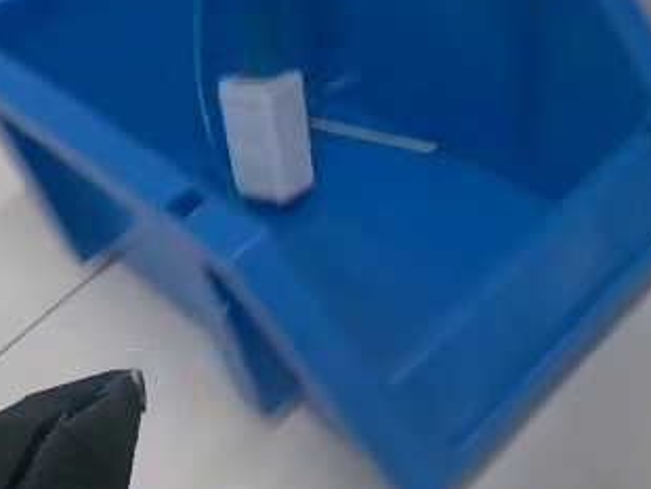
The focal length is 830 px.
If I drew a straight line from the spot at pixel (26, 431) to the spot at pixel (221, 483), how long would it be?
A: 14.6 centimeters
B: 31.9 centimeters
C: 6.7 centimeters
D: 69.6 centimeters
A
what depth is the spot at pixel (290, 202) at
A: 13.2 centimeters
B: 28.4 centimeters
B
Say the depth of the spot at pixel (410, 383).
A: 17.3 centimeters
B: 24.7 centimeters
A
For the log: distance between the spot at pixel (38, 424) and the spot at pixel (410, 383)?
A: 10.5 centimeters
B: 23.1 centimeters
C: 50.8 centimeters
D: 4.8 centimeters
A
